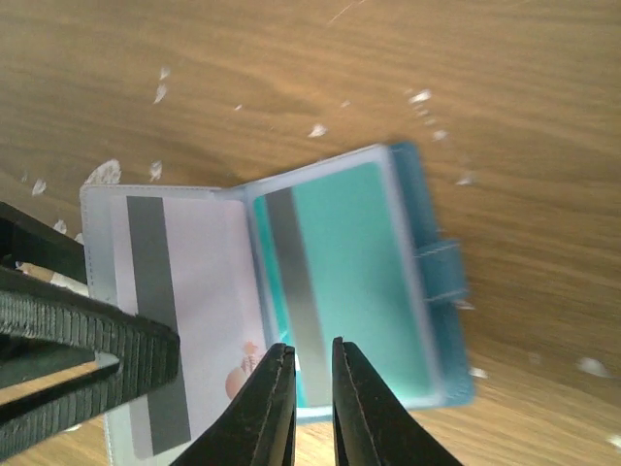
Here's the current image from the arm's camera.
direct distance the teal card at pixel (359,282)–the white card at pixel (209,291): 5.4 centimetres
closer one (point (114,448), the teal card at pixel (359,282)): Point (114,448)
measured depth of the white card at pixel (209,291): 13.2 centimetres
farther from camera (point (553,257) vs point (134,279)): Point (553,257)
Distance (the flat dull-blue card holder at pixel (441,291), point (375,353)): 3.3 centimetres
